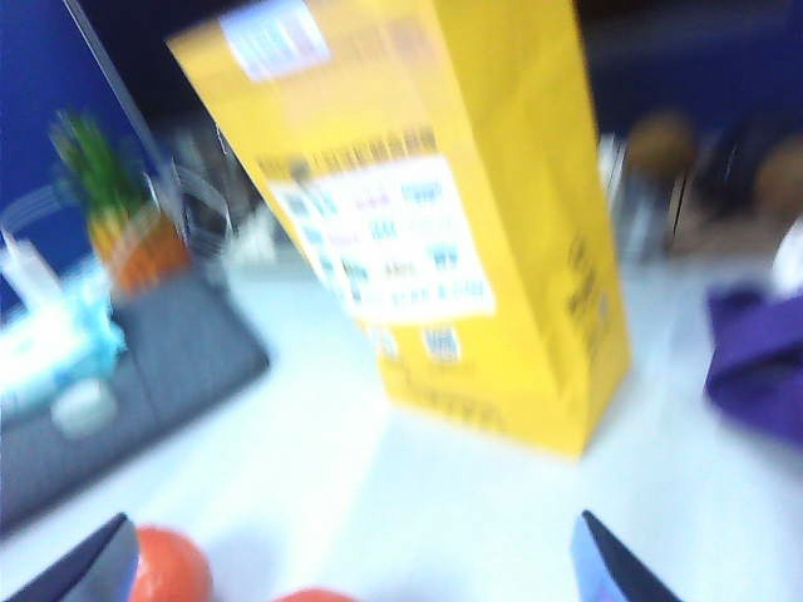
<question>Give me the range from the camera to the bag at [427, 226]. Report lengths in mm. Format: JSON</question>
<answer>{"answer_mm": 273}</answer>
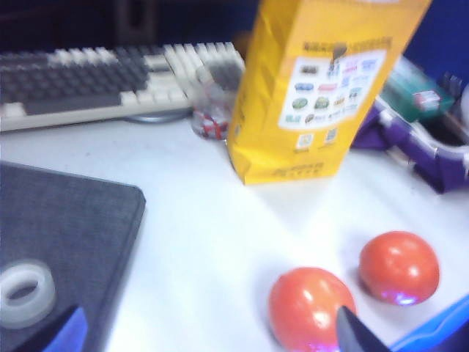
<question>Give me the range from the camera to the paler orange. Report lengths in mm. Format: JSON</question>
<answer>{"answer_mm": 269}</answer>
